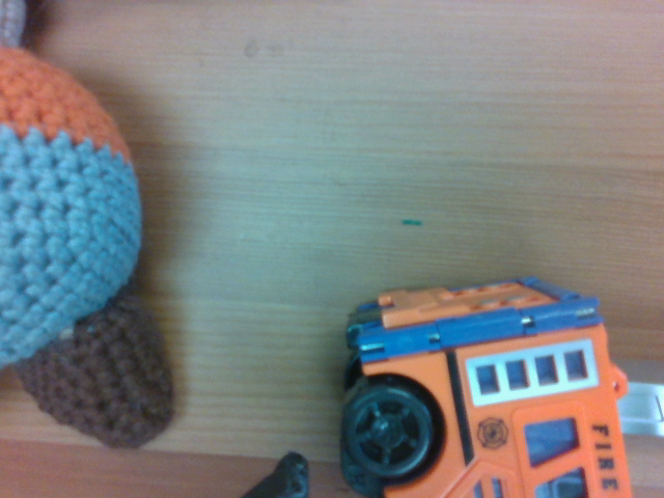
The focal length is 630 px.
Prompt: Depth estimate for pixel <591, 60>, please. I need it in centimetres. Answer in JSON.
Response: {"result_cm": 15.9}

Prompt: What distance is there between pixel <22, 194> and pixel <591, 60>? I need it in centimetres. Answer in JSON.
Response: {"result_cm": 13.5}

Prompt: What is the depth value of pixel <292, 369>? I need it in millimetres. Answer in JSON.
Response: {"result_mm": 163}

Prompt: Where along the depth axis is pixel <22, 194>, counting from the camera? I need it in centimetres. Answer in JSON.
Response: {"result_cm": 11.9}

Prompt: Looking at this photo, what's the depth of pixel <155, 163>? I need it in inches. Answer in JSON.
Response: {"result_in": 6.4}

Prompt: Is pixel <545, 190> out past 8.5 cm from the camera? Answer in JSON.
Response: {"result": true}

